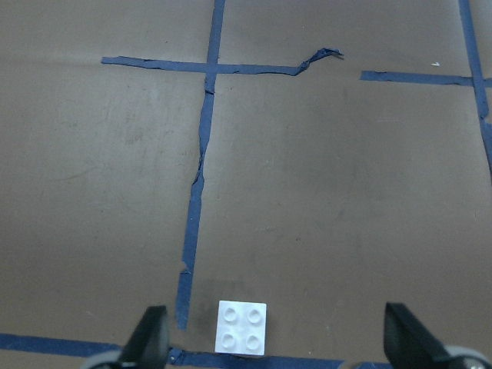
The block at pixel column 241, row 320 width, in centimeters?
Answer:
3.1 cm
